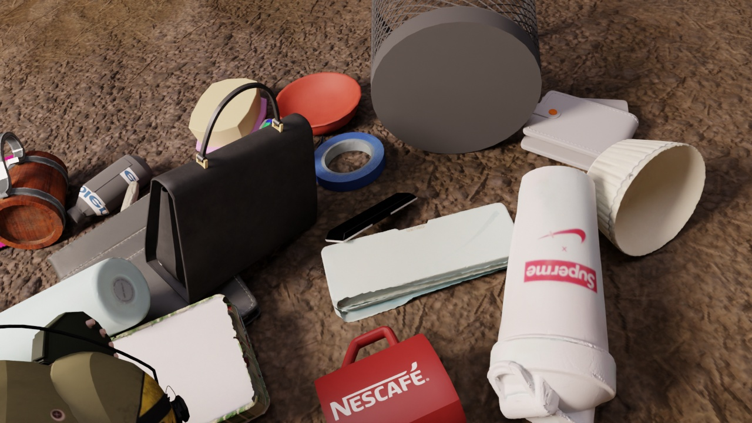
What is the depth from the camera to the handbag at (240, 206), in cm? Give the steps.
Edge pixels: (305, 117), (164, 282)
True size across the view ≈ 20.9 cm
Size in the image = sqrt((305 - 164)^2 + (282 - 117)^2) = 217 px
Focal length ≈ 540 px
Distance from the camera = focal length * true size / size in the image = 540 * 20.9 / 217 = 52.0 cm
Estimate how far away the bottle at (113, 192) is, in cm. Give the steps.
Edge pixels: (71, 218), (147, 163)
True size across the view ≈ 12.0 cm
Size in the image = sqrt((147 - 71)^2 + (218 - 163)^2) = 94 px
Distance from the camera = focal length * true size / size in the image = 540 * 12.0 / 94 = 68.9 cm
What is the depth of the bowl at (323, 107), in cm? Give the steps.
Edge pixels: (276, 97), (361, 97)
True size across the view ≈ 11.8 cm
Size in the image = 361 - 276 = 85 px
Distance from the camera = focal length * true size / size in the image = 540 * 11.8 / 85 = 75.0 cm
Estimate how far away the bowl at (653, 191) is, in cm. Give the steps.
Edge pixels: (587, 174), (705, 174)
True size across the view ≈ 11.6 cm
Size in the image = 705 - 587 = 118 px
Distance from the camera = focal length * true size / size in the image = 540 * 11.6 / 118 = 53.1 cm
